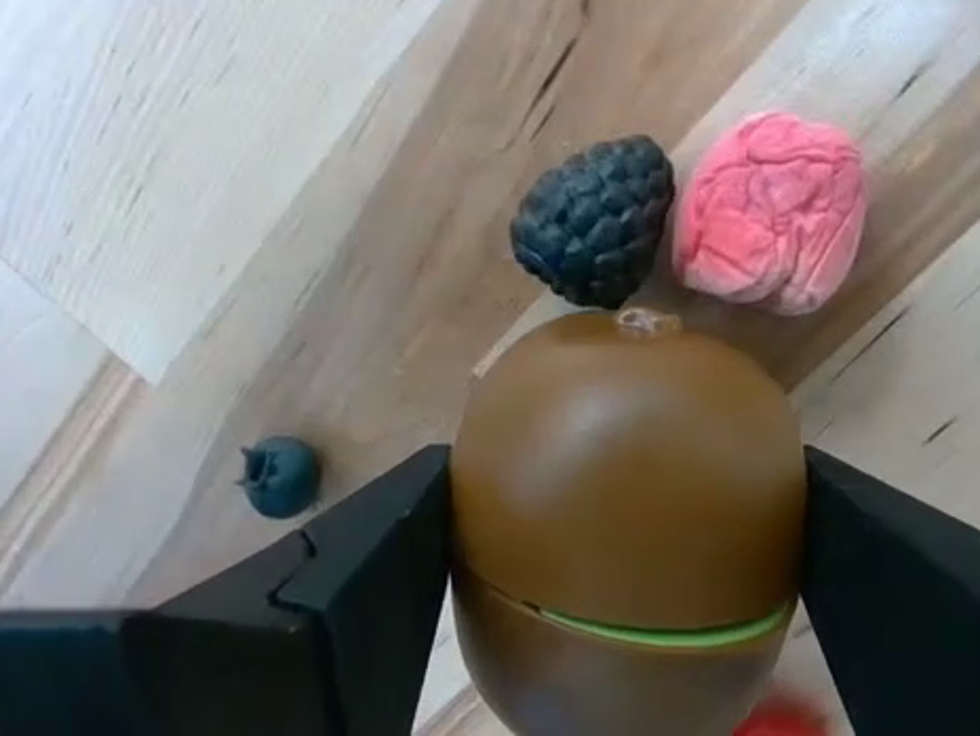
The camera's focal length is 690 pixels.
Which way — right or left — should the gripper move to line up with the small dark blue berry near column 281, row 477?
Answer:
left
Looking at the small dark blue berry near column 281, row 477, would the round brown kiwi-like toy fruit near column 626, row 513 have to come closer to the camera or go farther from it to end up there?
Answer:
farther
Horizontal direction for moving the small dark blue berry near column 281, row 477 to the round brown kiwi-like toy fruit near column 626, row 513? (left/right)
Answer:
right
